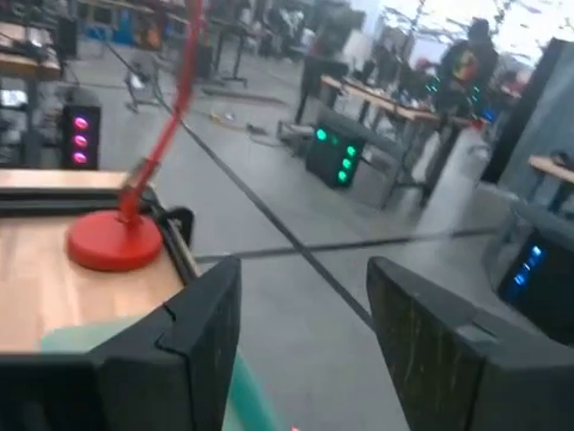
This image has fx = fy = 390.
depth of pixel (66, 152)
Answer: ~2.49 m
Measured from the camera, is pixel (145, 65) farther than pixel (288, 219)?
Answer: Yep
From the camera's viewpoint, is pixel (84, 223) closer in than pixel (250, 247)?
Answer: Yep
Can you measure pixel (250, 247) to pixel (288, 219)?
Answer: ~0.55 m
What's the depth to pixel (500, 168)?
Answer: ~4.58 m
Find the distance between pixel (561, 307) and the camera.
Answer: ~2.38 m
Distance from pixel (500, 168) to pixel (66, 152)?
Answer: ~4.42 m
